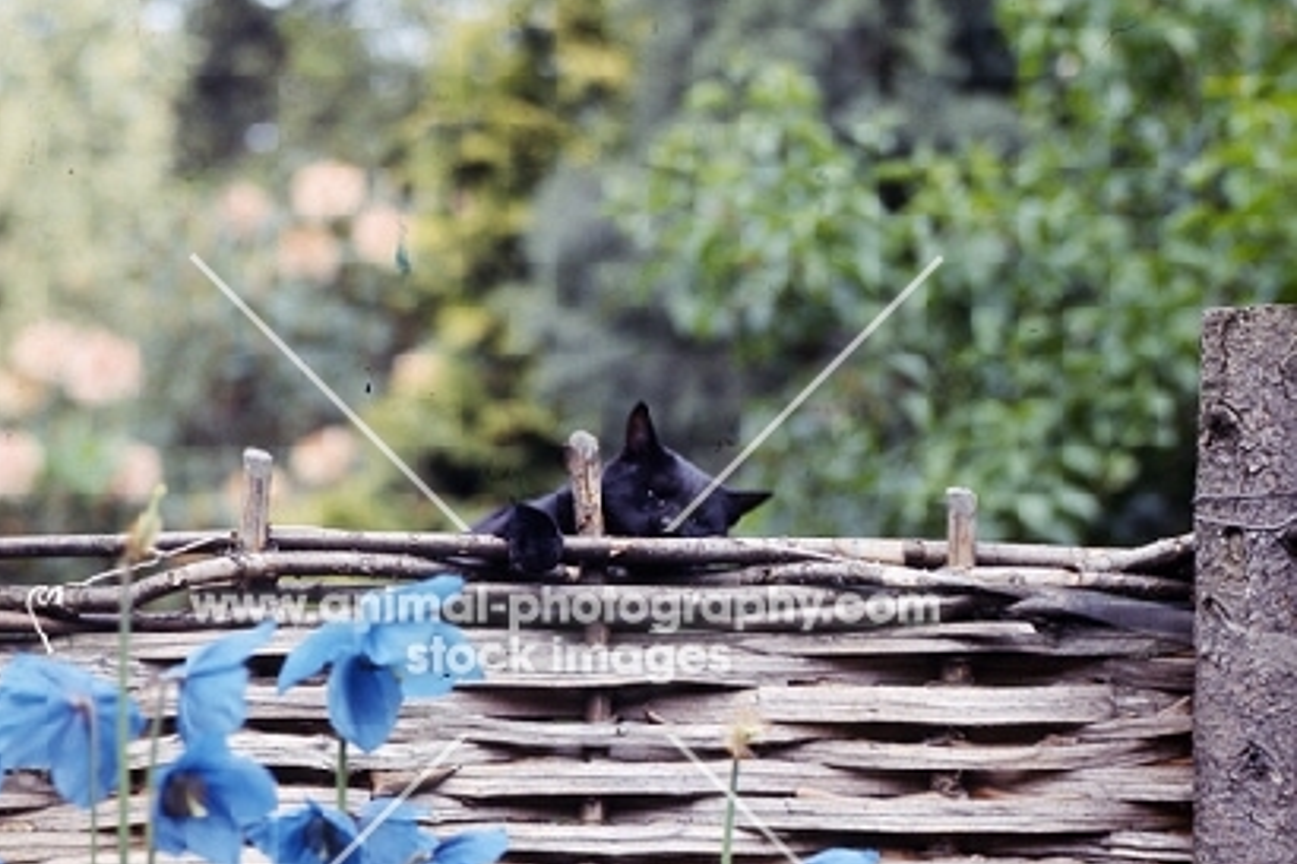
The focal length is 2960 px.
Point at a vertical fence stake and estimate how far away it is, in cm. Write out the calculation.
Pixel: (254, 501)
Edge pixels: (251, 552), (260, 450)
Size in the image = √((260 − 251)² + (552 − 450)²) = 102 px
True size ≈ 7.4 cm
Distance from the camera = focal length × true size / size in the image = 2960 × 7.4 / 102 = 214.7 cm
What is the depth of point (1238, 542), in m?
2.105
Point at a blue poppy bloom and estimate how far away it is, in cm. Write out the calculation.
Pixel: (384, 659)
Edge pixels: (279, 688), (463, 583)
Size in the image = √((463 − 279)² + (688 − 583)²) = 212 px
True size ≈ 12.2 cm
Distance from the camera = focal length × true size / size in the image = 2960 × 12.2 / 212 = 170.3 cm
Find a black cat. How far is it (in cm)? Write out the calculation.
Pixel: (624, 501)
Edge pixels: (476, 533), (763, 492)
Size in the image = √((763 − 476)² + (533 − 492)²) = 290 px
True size ≈ 21.6 cm
Distance from the camera = focal length × true size / size in the image = 2960 × 21.6 / 290 = 220.5 cm
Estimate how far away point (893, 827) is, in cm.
216.4
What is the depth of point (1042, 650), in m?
2.176
